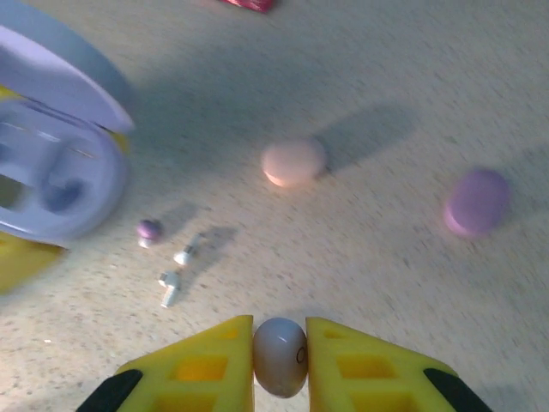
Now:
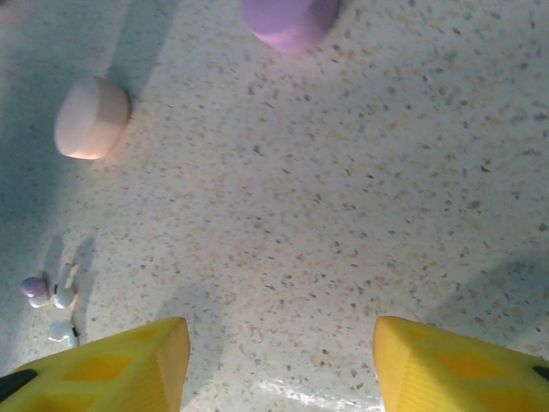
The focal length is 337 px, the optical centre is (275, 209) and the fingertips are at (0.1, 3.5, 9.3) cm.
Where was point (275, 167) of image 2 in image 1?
[413, 278]
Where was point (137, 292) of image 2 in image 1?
[265, 290]
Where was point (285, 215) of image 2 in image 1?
[408, 306]
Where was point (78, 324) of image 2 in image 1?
[182, 281]
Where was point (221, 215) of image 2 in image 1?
[365, 283]
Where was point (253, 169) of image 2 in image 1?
[398, 271]
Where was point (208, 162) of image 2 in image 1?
[369, 247]
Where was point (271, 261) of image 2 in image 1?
[388, 326]
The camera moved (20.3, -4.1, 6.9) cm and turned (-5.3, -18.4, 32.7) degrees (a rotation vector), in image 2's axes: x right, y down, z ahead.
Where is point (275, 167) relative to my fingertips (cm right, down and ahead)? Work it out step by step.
Same point in image 1: (413, 278)
Lens distortion: small
Without the rotation = (413, 278) rotated by (5.3, 18.4, -32.7) degrees = (569, 120)
Disparity in x = 569 − 275 = 294 px
Pixels from centre = 569 − 275 = 294 px
Depth = (focal length × move right − pixels from centre × move ahead) / disparity = (337 × 20.3 − 294 × 6.9) / 294 = (6841.1 − 2028.6) / 294 = 4812.5 / 294 = 16.4 cm
Right of the camera = (x − centre x) × depth / focal length = (275 − 275) × 16.4 / 337 = 0.0 cm
Down from the camera = (y − centre y) × depth / focal length = (167 − 209) × 16.4 / 337 = -2.0 cm
Offset = (right, down, depth) − fingertips = (0.0, -2.0, 16.4) − (0.1, 3.5, 9.3) = (-0.1, -5.5, 7.1) cm
Is that point where the fingertips would close? no
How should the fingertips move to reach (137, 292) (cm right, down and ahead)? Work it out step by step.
Same point in image 1: (265, 290)
Lens distortion: small
Without the rotation = (265, 290) rotated by (5.3, 18.4, -32.7) degrees = (409, 224)
Disparity in x = 409 − 137 = 272 px
Pixels from centre = 409 − 275 = 134 px
Depth = (focal length × move right − pixels from centre × move ahead) / disparity = (337 × 20.3 − 134 × 6.9) / 272 = (6841.1 − 924.6) / 272 = 5916.5 / 272 = 21.8 cm
Right of the camera = (x − centre x) × depth / focal length = (137 − 275) × 21.8 / 337 = -8.9 cm
Down from the camera = (y − centre y) × depth / focal length = (292 − 209) × 21.8 / 337 = 5.4 cm
Offset = (right, down, depth) − fingertips = (-8.9, 5.4, 21.8) − (0.1, 3.5, 9.3) = (-9.0, 1.9, 12.5) cm
Is that point where the fingertips would close? no
